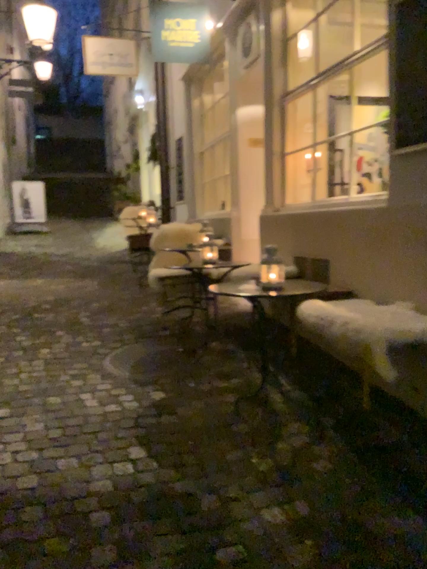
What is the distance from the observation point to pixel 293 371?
3133 mm

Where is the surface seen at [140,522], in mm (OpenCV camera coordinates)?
(-274, 922, 1804)

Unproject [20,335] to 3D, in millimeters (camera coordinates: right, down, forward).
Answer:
(-1533, 457, 3805)

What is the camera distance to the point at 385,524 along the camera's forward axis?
5.77 ft

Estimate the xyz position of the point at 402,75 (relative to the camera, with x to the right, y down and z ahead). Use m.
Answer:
(0.96, -1.03, 2.42)

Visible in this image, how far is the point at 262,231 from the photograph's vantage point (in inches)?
168

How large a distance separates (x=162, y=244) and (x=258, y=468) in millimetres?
2712

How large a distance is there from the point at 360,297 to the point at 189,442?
1336 mm

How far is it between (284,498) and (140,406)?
3.51ft

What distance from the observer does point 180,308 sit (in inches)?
183

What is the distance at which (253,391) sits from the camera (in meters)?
2.88

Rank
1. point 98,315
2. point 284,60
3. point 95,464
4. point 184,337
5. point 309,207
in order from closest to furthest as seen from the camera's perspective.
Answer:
point 95,464 < point 309,207 < point 184,337 < point 284,60 < point 98,315

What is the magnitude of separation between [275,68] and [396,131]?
2042mm

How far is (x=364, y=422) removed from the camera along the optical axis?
2467 mm

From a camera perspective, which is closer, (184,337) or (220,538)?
(220,538)

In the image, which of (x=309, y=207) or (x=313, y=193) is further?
(x=313, y=193)

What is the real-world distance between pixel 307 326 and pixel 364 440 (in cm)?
66

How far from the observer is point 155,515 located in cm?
184

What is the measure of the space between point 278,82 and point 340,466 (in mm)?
3290

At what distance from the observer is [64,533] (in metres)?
1.72

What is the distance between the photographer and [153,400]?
2826mm

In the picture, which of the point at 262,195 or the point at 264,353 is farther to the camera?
the point at 262,195

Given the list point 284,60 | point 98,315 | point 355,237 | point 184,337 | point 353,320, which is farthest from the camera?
point 98,315
